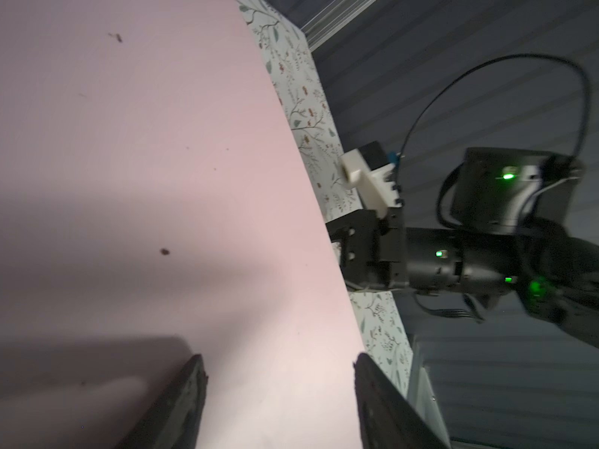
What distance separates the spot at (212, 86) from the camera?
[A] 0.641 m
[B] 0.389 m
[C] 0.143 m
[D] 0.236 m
C
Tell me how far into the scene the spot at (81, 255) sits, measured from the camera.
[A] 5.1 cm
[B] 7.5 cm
B
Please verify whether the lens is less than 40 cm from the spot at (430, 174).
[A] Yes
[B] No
B
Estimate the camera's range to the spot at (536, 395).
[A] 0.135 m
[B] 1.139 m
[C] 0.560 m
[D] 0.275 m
C
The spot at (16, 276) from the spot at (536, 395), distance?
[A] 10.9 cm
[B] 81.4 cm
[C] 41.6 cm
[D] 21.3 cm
B
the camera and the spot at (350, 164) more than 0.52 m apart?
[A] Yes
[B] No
B
